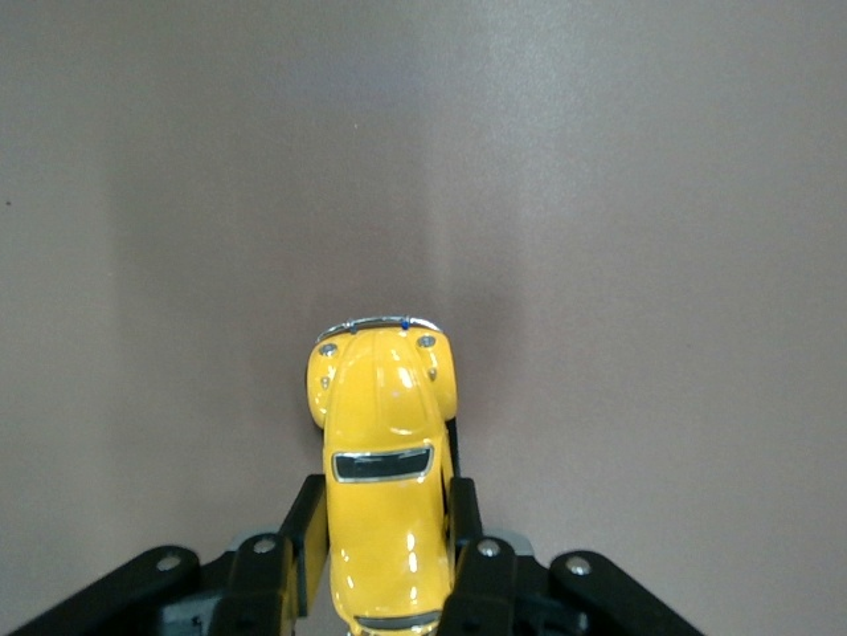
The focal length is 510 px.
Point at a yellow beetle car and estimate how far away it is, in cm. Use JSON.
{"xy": [384, 464], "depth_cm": 14.5}
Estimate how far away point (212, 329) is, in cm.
17.9
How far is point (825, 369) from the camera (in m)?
0.177
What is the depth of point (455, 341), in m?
0.178
